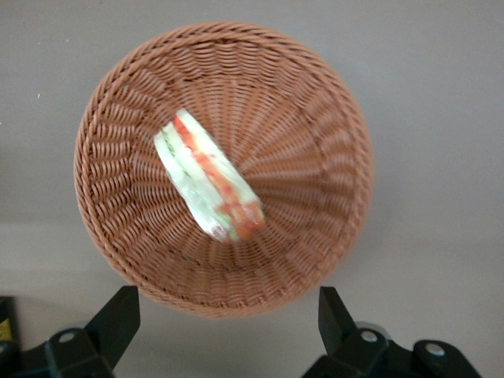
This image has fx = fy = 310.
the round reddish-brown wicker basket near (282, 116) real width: 291 mm
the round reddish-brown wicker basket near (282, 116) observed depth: 331 mm
